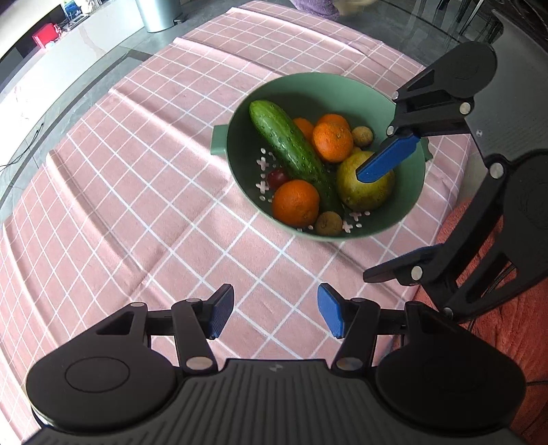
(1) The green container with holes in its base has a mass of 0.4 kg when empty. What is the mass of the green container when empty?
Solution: 0.4 kg
(2) quick q: the long cucumber at pixel 291,144 farther from cam than the spot at pixel 169,52? Write 1 for yes and 0 for no.
Solution: 0
(3) Tell me which of the green colander bowl at pixel 407,202 and the pink checked cloth at pixel 136,191 sits nearer to the lens.
Solution: green colander bowl
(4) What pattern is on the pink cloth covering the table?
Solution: A checked grid of pale lines
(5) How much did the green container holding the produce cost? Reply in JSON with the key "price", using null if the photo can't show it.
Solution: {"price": null}
(6) What's the depth to the point at pixel 364,190 (inches)? Just the number.
Solution: 9.3
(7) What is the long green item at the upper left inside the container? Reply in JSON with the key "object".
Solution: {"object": "cucumber"}
